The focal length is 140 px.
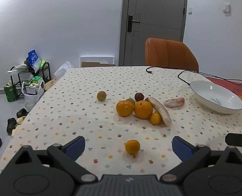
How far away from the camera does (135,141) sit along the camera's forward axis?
0.220m

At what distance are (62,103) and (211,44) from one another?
148.6 centimetres

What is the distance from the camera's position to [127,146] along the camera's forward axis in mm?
214

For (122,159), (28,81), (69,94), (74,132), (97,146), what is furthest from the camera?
(28,81)

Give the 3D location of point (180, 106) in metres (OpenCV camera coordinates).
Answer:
(0.166, 0.022, 0.367)

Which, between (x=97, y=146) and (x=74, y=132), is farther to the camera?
(x=74, y=132)

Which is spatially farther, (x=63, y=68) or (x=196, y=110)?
(x=63, y=68)

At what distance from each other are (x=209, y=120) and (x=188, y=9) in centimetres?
188.4

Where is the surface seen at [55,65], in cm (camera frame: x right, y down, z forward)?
(-93.4, -47.8, 179.3)

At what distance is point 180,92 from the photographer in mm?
443

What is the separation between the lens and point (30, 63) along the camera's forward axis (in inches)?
59.24

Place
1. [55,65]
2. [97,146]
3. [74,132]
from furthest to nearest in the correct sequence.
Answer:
[55,65]
[74,132]
[97,146]

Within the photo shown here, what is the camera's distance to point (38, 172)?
0.055 m

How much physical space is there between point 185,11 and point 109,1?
3.415ft

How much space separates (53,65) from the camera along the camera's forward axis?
70.33 inches

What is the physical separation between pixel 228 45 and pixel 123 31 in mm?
1256

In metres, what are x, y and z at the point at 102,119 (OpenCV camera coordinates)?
(-0.040, 0.047, 0.305)

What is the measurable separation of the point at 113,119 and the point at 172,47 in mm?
788

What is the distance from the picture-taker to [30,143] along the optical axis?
0.217 m

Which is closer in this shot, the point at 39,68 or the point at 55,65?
the point at 39,68

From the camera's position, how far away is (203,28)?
49.05 inches

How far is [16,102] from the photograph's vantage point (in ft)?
5.611

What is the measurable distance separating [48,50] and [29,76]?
477mm
